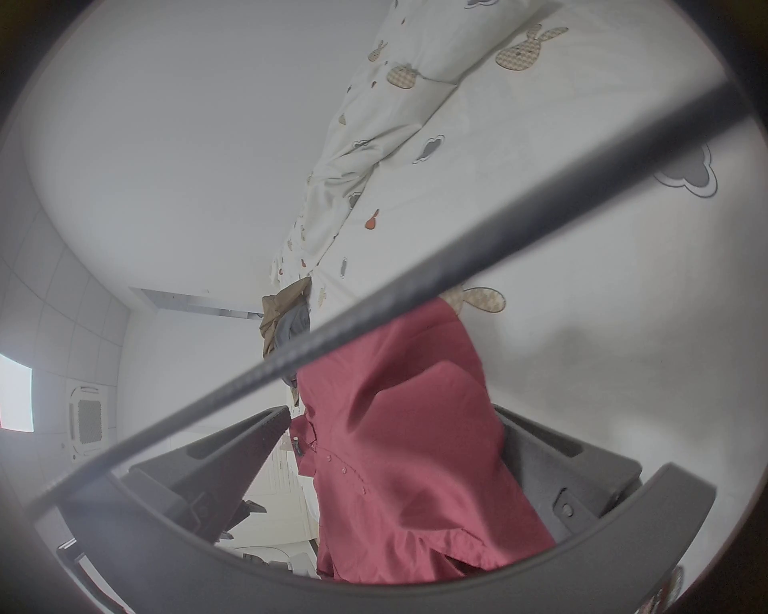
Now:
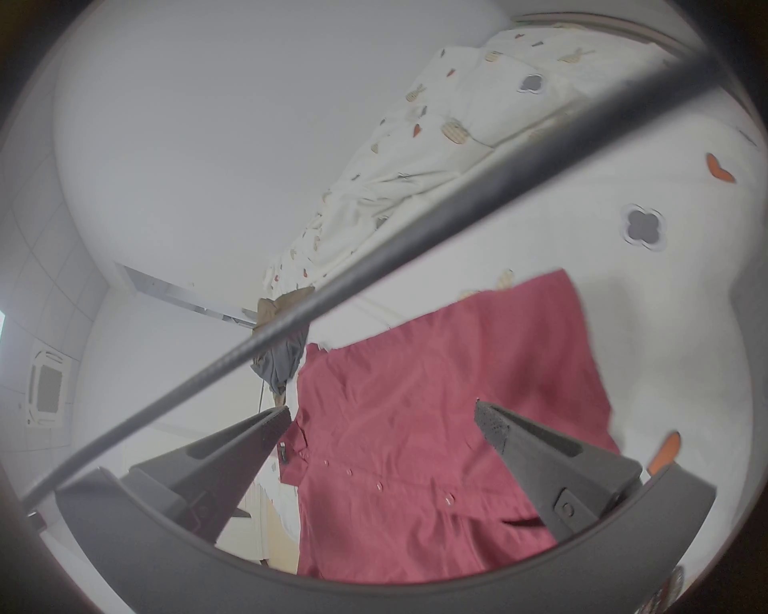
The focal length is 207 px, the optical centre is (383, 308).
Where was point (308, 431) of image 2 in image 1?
[315, 425]
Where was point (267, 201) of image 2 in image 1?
[255, 197]
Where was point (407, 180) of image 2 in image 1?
[367, 147]
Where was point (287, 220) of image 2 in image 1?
[279, 211]
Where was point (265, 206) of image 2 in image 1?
[254, 202]
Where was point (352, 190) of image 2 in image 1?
[319, 171]
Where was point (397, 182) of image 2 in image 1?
[357, 151]
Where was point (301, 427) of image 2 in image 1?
[310, 421]
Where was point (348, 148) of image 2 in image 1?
[322, 125]
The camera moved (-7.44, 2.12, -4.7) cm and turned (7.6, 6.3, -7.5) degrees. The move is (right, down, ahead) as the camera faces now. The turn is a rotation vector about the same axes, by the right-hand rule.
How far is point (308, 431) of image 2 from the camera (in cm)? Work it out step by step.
In image 1: (315, 425)
Lens distortion: too large to triangulate
Estimated depth ≈ 45.1 cm
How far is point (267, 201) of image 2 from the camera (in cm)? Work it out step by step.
In image 1: (255, 197)
Lens distortion: too large to triangulate
Estimated depth ≈ 94.5 cm
